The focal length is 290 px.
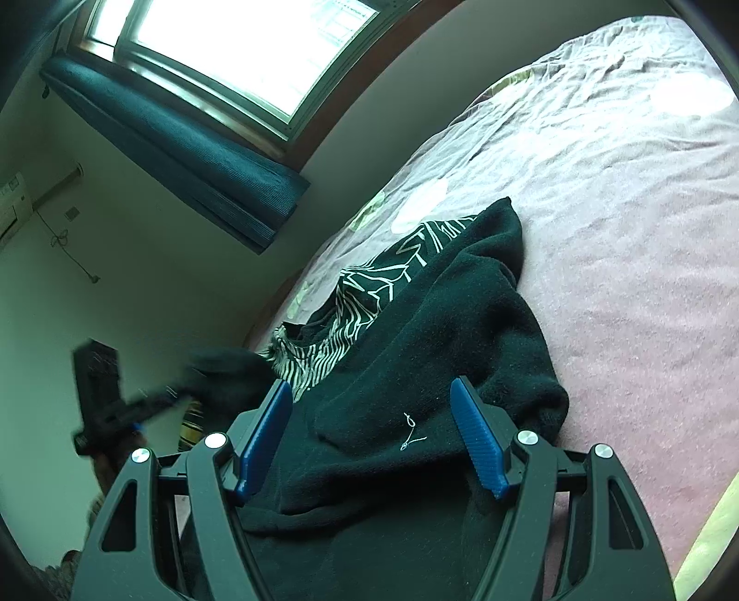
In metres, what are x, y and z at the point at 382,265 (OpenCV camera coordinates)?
(0.011, -0.048, 0.308)

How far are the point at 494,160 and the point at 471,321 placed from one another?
0.243 meters

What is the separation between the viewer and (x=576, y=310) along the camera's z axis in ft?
0.383

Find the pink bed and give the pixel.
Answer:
(623, 222)

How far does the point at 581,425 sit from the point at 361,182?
0.749 m

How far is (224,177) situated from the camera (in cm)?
64.1

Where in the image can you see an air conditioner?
(14, 208)

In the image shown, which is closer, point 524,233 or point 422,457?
point 422,457

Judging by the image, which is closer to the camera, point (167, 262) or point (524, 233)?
point (524, 233)

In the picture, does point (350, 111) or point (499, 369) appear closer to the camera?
point (499, 369)

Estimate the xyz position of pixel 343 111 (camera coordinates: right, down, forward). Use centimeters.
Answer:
(-7.6, -51.9, 60.7)

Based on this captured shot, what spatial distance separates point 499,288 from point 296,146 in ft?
2.504

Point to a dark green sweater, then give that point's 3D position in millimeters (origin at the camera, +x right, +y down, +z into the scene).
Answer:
(443, 333), at (35, 12, 138)

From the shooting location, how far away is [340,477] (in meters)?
0.126

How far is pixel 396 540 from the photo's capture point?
0.100 metres

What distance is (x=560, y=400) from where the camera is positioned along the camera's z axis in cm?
8.6

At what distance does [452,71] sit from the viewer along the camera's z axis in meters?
0.517

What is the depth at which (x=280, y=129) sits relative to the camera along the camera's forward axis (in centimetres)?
71.2

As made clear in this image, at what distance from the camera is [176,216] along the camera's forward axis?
94.0cm

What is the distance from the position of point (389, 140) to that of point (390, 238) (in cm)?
41.2
